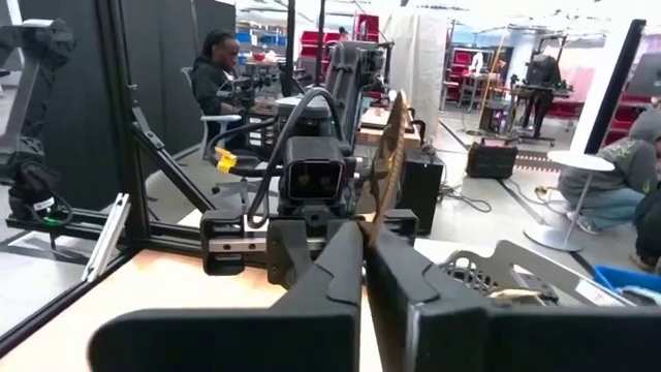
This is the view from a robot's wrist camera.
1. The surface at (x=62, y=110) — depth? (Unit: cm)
Approximately 180 centimeters.
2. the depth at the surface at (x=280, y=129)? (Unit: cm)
Approximately 32 centimeters.
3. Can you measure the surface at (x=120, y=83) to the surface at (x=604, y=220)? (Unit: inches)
Approximately 130 inches.
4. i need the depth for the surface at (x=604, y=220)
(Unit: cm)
Approximately 261 centimeters.
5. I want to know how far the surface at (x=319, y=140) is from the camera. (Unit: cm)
Approximately 29 centimeters.
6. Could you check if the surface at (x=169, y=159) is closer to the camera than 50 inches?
Yep.
